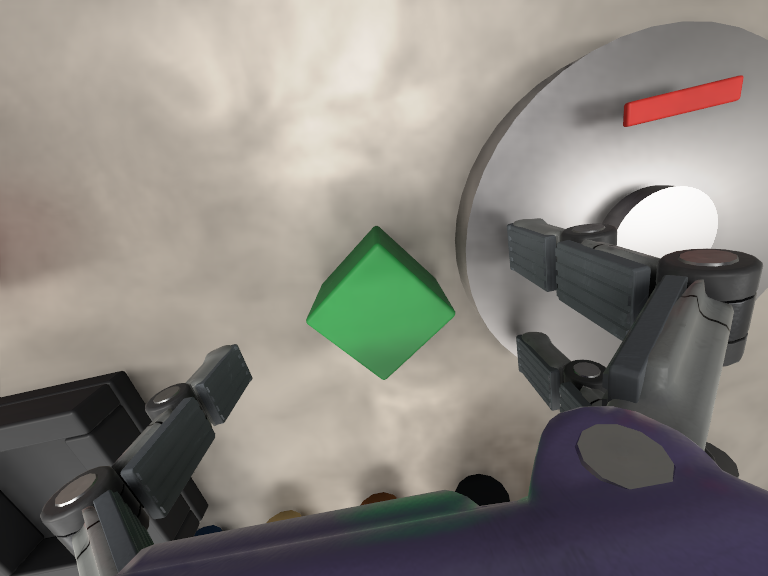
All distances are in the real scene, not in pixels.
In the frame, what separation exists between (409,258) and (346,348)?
0.052 meters

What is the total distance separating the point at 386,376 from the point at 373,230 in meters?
0.067

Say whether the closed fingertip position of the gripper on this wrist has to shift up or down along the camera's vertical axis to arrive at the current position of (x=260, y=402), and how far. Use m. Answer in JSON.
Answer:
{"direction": "down", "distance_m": 0.051}

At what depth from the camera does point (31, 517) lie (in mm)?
205

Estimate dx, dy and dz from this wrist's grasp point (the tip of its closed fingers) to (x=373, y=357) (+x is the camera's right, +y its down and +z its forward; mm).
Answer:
(-1, 9, -13)

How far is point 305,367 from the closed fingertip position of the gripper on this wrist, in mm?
65

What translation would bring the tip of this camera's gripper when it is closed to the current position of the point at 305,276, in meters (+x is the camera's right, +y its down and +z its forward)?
(-0.038, -0.027, 0.020)

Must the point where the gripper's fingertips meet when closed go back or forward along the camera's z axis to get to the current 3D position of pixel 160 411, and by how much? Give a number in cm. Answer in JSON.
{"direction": "back", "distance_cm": 3.8}

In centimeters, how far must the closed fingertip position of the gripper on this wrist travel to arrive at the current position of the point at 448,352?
6.1

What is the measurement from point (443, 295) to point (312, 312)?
0.057 m

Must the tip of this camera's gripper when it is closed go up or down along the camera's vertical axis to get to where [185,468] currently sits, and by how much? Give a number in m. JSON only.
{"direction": "down", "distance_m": 0.038}

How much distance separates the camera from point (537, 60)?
13.5 centimetres

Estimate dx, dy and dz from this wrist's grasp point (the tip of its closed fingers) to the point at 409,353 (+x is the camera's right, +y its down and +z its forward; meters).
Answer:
(0.015, 0.007, -0.013)

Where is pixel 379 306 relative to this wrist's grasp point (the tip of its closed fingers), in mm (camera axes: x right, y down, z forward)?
(2, -13, -21)

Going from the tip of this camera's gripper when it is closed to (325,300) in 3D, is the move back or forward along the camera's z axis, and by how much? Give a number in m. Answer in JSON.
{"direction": "back", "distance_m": 0.022}

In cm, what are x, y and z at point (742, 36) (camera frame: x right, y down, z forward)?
(13.6, -9.6, 11.7)

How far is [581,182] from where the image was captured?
0.132 metres

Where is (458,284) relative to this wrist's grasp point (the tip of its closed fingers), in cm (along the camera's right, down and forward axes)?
(4.5, -2.3, 2.5)

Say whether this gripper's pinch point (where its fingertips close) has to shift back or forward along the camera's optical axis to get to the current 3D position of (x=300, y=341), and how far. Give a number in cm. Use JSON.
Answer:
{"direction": "forward", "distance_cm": 3.4}

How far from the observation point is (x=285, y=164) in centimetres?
14.6
